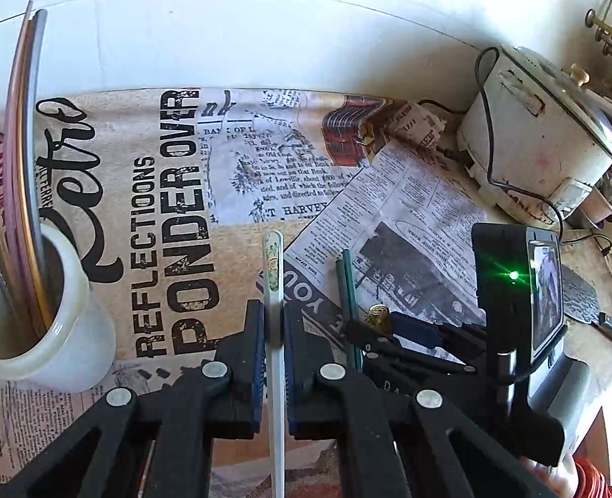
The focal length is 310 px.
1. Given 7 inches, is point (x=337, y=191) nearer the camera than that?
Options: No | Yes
No
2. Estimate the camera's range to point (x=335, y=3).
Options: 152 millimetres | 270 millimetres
270 millimetres
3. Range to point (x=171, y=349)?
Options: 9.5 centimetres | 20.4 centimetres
20.4 centimetres
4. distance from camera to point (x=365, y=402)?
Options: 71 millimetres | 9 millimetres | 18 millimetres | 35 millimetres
71 millimetres
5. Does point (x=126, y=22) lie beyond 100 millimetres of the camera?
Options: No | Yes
Yes
